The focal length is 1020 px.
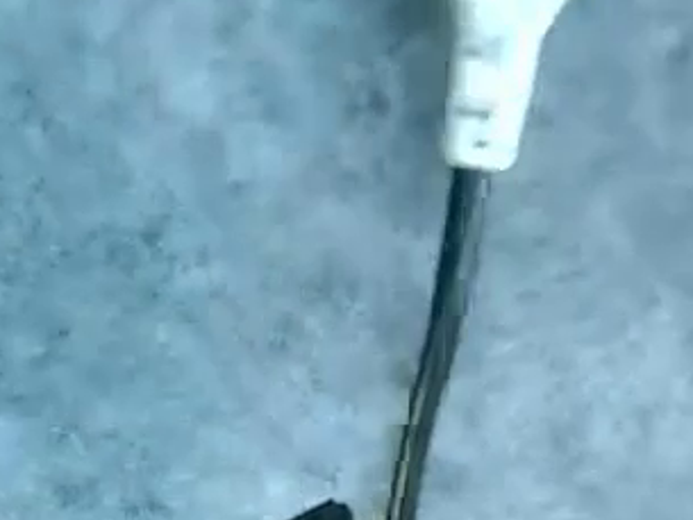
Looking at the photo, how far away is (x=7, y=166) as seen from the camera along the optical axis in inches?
5.94

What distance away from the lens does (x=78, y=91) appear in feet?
0.48

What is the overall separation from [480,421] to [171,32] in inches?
2.86

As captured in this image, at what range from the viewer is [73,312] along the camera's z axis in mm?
158

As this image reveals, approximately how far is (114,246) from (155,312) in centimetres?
1.1

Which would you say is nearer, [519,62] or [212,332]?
[519,62]

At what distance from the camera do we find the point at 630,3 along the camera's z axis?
13.4 cm

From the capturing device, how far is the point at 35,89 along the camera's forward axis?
0.15 meters

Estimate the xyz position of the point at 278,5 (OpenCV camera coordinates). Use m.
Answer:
(-0.009, -0.033, 0.139)

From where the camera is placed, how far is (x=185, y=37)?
0.466ft

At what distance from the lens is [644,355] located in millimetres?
152

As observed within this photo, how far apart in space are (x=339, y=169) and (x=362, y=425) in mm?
42

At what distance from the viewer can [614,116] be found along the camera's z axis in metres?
0.14

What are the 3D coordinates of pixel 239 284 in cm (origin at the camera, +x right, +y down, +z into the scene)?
(-1.6, 0.4, 15.5)

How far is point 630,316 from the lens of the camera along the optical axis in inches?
5.91

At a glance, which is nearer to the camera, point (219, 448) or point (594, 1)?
point (594, 1)

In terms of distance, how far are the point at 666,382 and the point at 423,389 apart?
0.123 ft

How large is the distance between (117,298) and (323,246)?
0.03m

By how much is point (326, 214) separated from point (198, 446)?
45 mm

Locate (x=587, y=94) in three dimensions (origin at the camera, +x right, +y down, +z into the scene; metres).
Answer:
(0.033, -0.022, 0.139)
